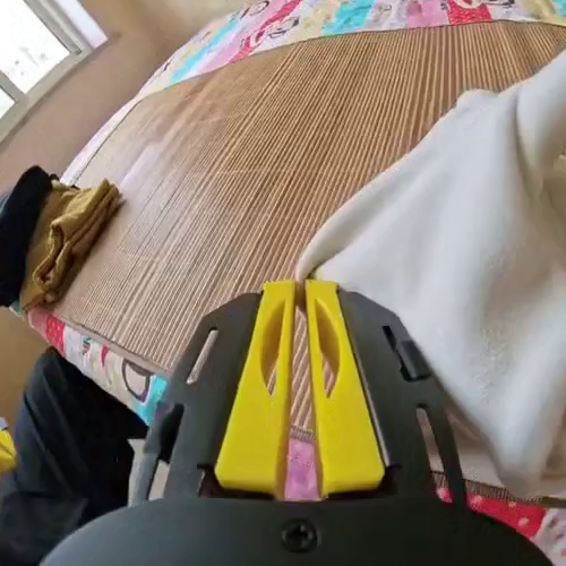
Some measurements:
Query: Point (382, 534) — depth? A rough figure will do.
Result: 4 cm
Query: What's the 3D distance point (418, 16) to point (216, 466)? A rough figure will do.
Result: 91 cm
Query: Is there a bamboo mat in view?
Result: yep
